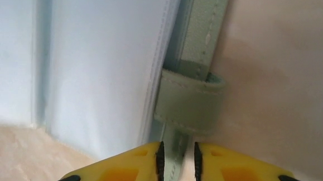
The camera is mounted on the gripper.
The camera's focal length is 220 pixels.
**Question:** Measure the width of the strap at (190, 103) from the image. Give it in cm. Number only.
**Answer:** 2.5

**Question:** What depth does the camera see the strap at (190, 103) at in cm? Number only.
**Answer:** 8.5

